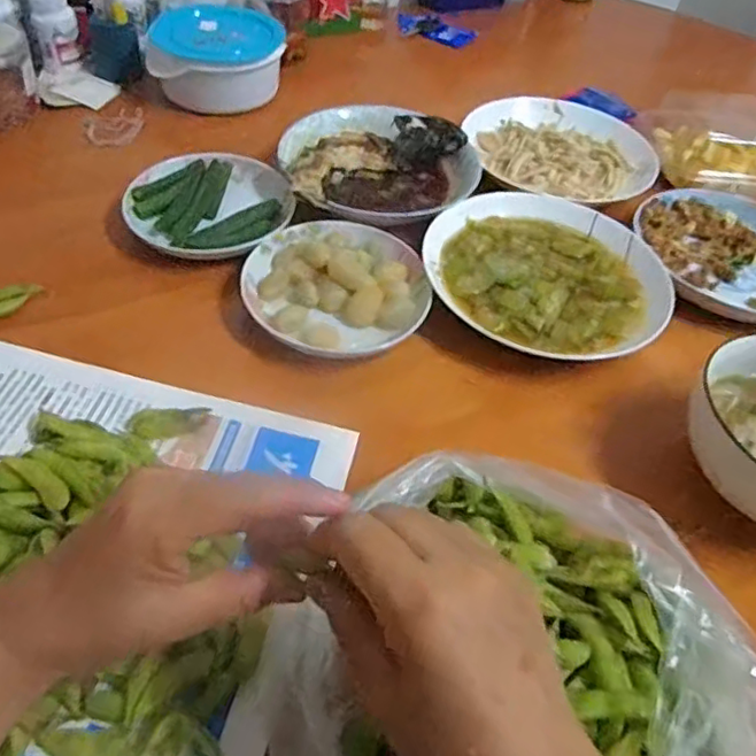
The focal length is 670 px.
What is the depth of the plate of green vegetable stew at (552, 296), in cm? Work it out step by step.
Edges: (425, 235), (672, 318)
Actual size ≈ 22.8 cm
Size in the image = √((672 − 425)² + (318 − 235)²) = 261 px
Distance from the camera = focal length × actual size / size in the image = 670 × 22.8 / 261 = 58.5 cm
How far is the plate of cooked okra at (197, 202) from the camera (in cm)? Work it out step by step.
Edges: (119, 209), (294, 209)
Actual size ≈ 16.5 cm
Size in the image = 294 − 119 = 175 px
Distance from the camera = focal length × actual size / size in the image = 670 × 16.5 / 175 = 63.2 cm
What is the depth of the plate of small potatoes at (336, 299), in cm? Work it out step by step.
Edges: (239, 291), (432, 291)
Actual size ≈ 16.1 cm
Size in the image = 432 − 239 = 193 px
Distance from the camera = focal length × actual size / size in the image = 670 × 16.1 / 193 = 55.9 cm
